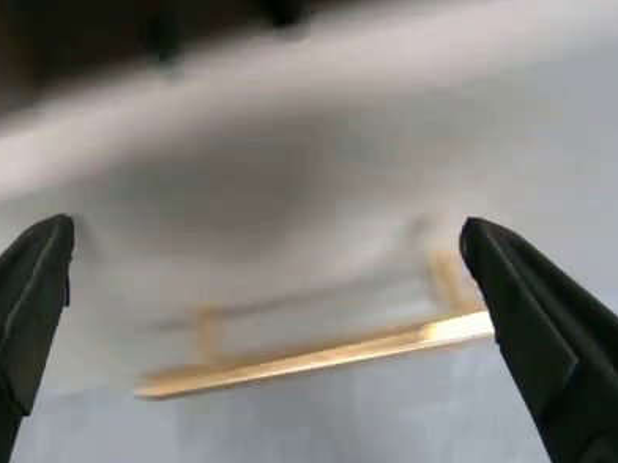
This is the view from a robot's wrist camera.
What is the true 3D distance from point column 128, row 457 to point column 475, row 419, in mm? 417 millimetres
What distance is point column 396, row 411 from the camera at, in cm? 60.0 centimetres
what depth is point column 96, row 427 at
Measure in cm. 64.9 centimetres
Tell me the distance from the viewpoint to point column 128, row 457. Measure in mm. 628 millimetres
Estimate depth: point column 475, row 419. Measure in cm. 58.5 centimetres
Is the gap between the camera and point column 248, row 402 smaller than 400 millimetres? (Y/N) N
